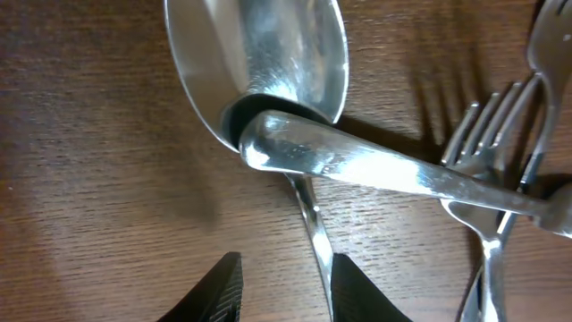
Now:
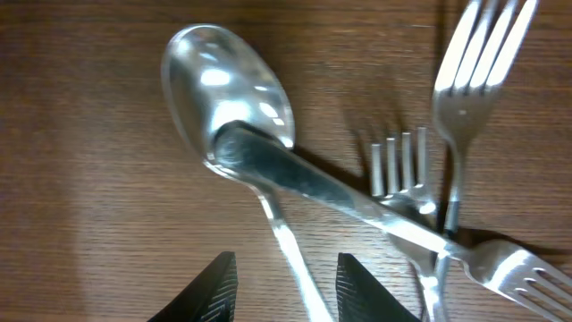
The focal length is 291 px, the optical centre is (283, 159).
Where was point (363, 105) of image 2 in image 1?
[442, 37]
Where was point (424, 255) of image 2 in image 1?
[488, 217]
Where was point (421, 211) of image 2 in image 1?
[494, 168]
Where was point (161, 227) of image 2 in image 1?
[173, 228]
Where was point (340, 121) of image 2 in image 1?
[411, 63]
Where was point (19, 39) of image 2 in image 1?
out of view
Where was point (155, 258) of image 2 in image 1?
[169, 264]
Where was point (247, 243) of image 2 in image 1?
[286, 232]
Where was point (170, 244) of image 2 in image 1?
[187, 246]
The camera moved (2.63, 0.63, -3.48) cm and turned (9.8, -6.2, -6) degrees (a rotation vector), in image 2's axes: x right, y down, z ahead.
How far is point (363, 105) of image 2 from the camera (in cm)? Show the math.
Same point in image 1: (442, 37)
Lens distortion: small
Corrected for the turn = (442, 37) rotated by (-9.8, 6.2, 6) degrees = (486, 105)
Disparity in x = 486 - 363 = 123 px
Pixels from centre = 486 - 283 = 203 px
Depth = (focal length * move right - pixels from centre * move ahead) / disparity = (291 * 2.63 - 203 * (-3.48)) / 123 = (765.33 - (-706.44)) / 123 = 1471.77 / 123 = 12.0 cm
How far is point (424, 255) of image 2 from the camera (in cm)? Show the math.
Same point in image 1: (488, 217)
Lens distortion: small
Corrected for the turn = (488, 217) rotated by (-9.8, 6.2, 6) degrees = (543, 306)
Disparity in x = 543 - 424 = 119 px
Pixels from centre = 543 - 283 = 260 px
Depth = (focal length * move right - pixels from centre * move ahead) / disparity = (291 * 2.63 - 260 * (-3.48)) / 119 = (765.33 - (-904.8)) / 119 = 1670.13 / 119 = 14.0 cm
